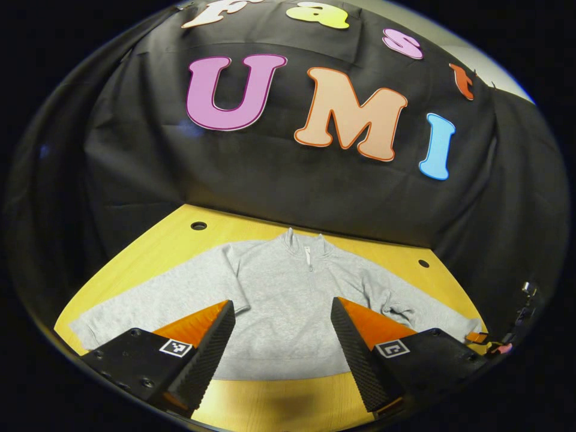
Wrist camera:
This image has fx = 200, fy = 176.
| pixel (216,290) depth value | 34.9 cm |
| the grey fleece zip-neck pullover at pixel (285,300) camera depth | 37.2 cm |
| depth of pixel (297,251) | 54.7 cm |
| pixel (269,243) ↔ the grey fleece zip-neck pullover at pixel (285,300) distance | 21.7 cm |
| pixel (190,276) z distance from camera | 36.9 cm |
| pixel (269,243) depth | 55.1 cm |
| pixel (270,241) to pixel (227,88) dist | 54.4 cm |
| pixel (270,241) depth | 56.3 cm |
